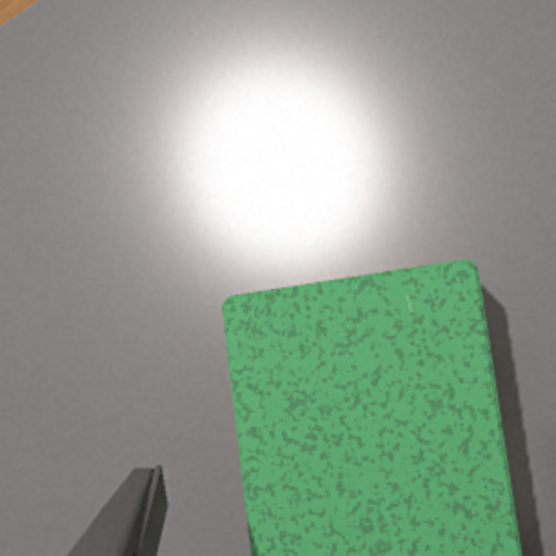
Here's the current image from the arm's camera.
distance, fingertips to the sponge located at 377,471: 2 cm.
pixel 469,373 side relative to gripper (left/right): Right.
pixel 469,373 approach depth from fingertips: 3 cm.
